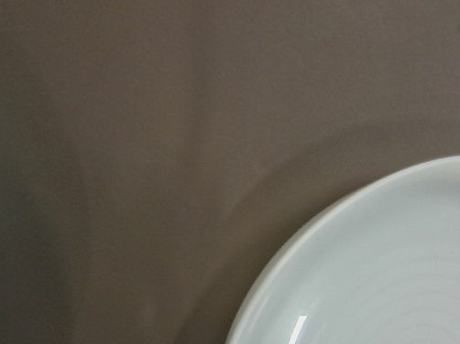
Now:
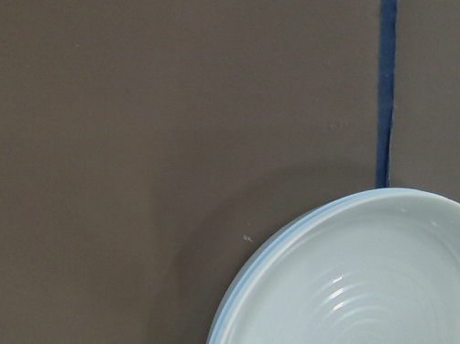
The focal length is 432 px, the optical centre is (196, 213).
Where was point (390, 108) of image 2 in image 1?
out of view
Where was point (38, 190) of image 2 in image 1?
out of view
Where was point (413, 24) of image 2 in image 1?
out of view
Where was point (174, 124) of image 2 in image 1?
out of view
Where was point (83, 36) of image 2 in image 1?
out of view
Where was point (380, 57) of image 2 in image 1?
out of view
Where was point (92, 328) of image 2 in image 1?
out of view
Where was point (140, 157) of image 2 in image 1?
out of view
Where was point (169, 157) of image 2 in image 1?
out of view
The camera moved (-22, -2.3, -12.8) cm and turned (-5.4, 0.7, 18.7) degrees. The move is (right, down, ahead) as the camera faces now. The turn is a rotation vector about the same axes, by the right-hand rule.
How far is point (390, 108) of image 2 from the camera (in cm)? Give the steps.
Same point in image 1: out of view, so can't triangulate
Estimated depth ≈ 22.2 cm
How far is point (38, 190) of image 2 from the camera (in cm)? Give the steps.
Same point in image 1: out of view, so can't triangulate
Estimated depth ≈ 17.7 cm
